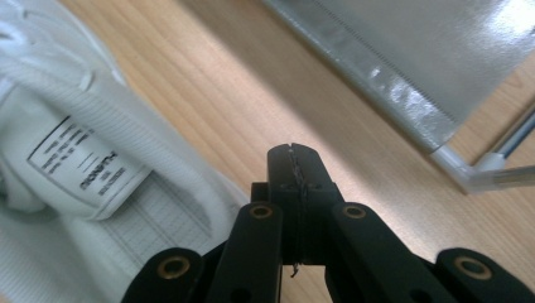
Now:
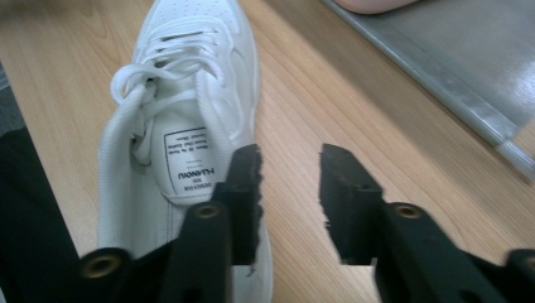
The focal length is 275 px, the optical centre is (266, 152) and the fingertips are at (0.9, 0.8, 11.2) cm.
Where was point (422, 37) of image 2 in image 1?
[346, 9]
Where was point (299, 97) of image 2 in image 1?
[197, 108]
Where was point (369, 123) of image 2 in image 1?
[283, 134]
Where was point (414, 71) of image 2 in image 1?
[336, 59]
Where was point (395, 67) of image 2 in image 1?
[315, 54]
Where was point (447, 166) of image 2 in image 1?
[374, 181]
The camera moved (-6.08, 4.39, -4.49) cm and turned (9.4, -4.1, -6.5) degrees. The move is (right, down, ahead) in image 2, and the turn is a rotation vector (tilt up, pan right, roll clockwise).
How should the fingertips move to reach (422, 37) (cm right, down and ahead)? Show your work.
In image 1: (346, 9)
Lens distortion: small
Without the rotation = (346, 9) rotated by (-9.4, 4.1, 6.5) degrees = (375, 70)
Disparity in x = 375 − 422 = -47 px
Pixels from centre = 375 − 266 = 109 px
Depth = (focal length × move right − pixels from centre × move ahead) / disparity = (275 × (-6.08) − 109 × (-4.49)) / (-47) = (-1672 − (-489.41)) / (-47) = -1182.59 / (-47) = 25.2 cm
Right of the camera ≈ 14.5 cm
Down from the camera ≈ -10.6 cm
From the fingertips = (right, down, depth) − fingertips = (14.5, -10.6, 25.2) − (0.9, 0.8, 11.2) = (13.6, -11.4, 14.0) cm
Would closing now pinch that exact spot? no
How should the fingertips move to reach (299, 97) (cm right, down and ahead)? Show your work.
In image 1: (197, 108)
Lens distortion: small
Without the rotation = (197, 108) rotated by (-9.4, 4.1, 6.5) degrees = (221, 148)
Disparity in x = 221 − 299 = -78 px
Pixels from centre = 221 − 266 = -45 px
Depth = (focal length × move right − pixels from centre × move ahead) / disparity = (275 × (-6.08) − (-45) × (-4.49)) / (-78) = (-1672 − 202.05) / (-78) = -1874.05 / (-78) = 24.0 cm
Right of the camera = (x − centre x) × depth / focal length = (299 − 266) × 24.0 / 275 = 2.9 cm
Down from the camera = (y − centre y) × depth / focal length = (97 − 152) × 24.0 / 275 = -4.8 cm
From the fingertips = (right, down, depth) − fingertips = (2.9, -4.8, 24.0) − (0.9, 0.8, 11.2) = (2.0, -5.6, 12.8) cm
Would closing now pinch that exact spot? no
